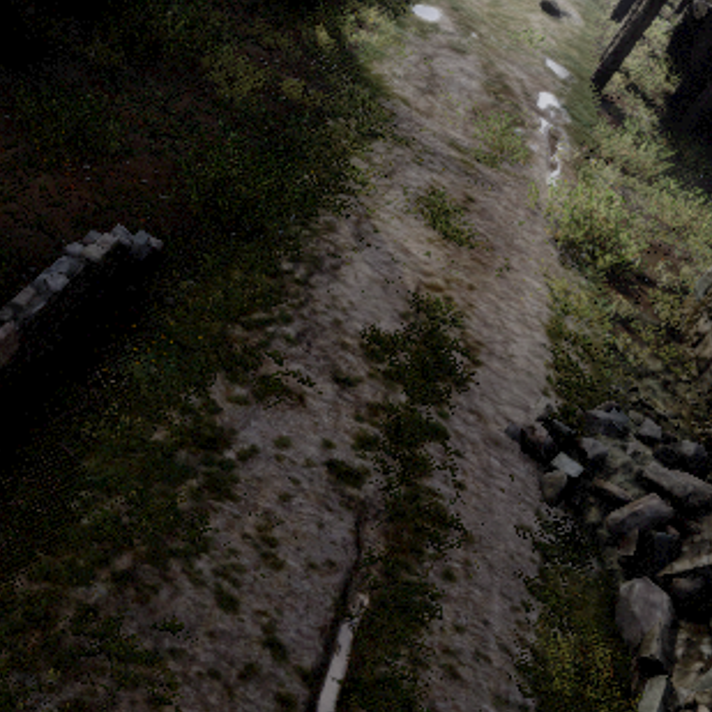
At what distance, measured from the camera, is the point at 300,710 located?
4673 millimetres

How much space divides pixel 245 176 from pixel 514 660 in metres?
6.22

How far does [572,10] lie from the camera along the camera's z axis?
22.1 m

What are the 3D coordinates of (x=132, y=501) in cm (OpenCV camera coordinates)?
(-162, 108, 539)

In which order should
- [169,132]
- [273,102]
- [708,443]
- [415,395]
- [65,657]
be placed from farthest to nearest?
1. [273,102]
2. [169,132]
3. [708,443]
4. [415,395]
5. [65,657]

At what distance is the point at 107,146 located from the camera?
893 cm

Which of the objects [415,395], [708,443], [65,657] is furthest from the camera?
[708,443]

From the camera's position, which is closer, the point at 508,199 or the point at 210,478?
the point at 210,478

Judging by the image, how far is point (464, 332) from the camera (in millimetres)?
8522

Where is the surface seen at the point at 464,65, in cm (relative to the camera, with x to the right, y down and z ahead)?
(228, -597, 1569)

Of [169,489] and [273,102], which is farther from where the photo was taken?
[273,102]

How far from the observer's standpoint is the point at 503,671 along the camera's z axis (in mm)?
5327

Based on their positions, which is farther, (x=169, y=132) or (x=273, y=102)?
(x=273, y=102)

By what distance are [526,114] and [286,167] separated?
7318 mm

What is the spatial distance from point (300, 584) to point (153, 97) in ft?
24.8

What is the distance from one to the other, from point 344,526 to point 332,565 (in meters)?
0.40

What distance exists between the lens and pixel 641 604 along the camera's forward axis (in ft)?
20.3

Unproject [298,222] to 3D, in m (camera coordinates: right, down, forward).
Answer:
(-0.69, -1.60, 9.17)

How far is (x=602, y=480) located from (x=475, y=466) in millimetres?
1316

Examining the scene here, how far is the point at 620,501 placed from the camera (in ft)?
22.8

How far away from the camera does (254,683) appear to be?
470cm

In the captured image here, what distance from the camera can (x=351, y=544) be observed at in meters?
5.81

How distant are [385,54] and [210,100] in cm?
516
